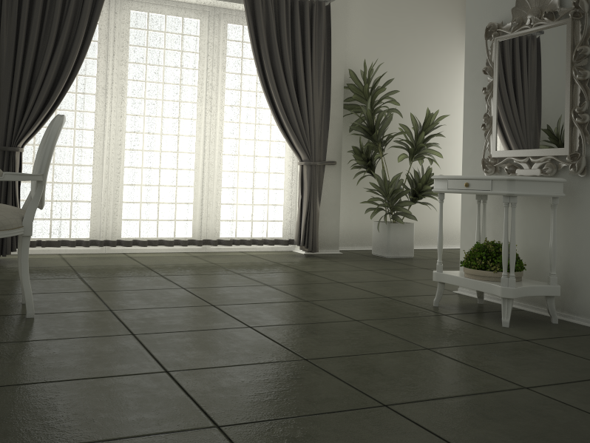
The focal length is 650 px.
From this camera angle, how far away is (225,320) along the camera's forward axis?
3.45m

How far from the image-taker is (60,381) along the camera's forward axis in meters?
2.33

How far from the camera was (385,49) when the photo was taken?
24.5 ft

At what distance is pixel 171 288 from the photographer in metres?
4.39

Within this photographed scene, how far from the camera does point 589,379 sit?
2.65 metres

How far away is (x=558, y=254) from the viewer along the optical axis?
3.89 metres

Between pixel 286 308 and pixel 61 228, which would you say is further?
pixel 61 228

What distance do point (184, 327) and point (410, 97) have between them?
518cm

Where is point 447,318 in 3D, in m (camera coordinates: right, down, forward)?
(0.85, 0.54, 3.75)

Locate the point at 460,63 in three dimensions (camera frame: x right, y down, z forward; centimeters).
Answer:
(203, -193, 794)

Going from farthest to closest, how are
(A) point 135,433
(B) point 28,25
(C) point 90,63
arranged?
1. (C) point 90,63
2. (B) point 28,25
3. (A) point 135,433

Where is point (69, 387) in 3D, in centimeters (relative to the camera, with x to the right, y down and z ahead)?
(-78, 57, 228)

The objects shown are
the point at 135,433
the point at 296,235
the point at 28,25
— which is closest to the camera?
the point at 135,433

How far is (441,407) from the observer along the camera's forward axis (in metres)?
2.24

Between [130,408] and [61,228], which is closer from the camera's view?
[130,408]

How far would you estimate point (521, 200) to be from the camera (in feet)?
13.6

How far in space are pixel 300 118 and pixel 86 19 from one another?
2.19 m

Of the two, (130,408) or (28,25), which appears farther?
(28,25)

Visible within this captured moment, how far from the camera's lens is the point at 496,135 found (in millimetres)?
4231

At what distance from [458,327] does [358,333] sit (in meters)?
0.58

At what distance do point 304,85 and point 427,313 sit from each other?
322cm

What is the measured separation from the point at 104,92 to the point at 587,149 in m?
4.05

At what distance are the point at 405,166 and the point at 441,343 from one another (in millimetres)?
4728
